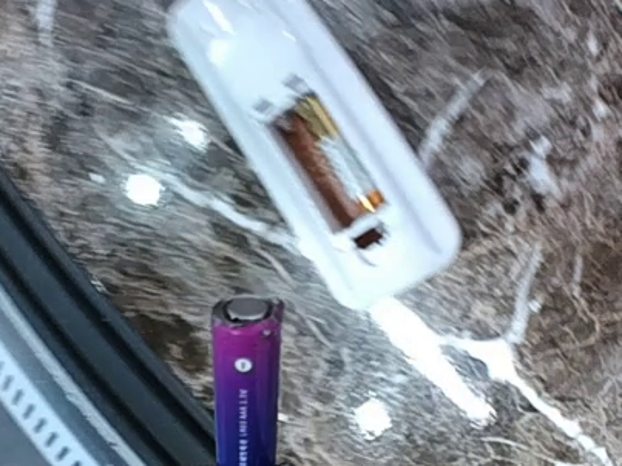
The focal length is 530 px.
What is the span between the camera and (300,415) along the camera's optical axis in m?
0.214

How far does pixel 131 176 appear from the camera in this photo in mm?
220

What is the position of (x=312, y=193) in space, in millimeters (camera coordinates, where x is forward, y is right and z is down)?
(176, 1, -13)

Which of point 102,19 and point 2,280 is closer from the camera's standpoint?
point 102,19

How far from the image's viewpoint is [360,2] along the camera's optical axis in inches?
6.97

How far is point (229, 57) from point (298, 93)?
29 mm

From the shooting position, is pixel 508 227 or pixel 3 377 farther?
pixel 3 377

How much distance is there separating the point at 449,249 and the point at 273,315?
107 millimetres

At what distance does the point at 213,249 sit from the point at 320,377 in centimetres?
6.8

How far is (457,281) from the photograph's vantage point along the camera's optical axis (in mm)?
184

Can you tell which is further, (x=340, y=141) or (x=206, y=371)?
(x=206, y=371)

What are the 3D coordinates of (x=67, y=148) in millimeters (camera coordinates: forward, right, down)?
(230, -115, -40)

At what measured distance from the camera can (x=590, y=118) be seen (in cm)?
15.9

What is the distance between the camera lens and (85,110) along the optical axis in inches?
8.78

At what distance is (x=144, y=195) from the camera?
0.220 metres

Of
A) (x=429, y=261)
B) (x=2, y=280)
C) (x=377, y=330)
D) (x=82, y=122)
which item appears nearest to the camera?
(x=429, y=261)

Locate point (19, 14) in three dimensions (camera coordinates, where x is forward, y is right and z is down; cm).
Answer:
(22.8, -14.8, -11.4)

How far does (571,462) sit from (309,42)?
18.5 cm

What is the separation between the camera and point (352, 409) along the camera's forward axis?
0.674ft

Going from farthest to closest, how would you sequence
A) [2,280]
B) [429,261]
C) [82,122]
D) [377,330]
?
[2,280], [82,122], [377,330], [429,261]

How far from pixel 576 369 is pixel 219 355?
0.505ft

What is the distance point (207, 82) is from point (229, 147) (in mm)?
30

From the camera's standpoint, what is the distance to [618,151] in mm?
158
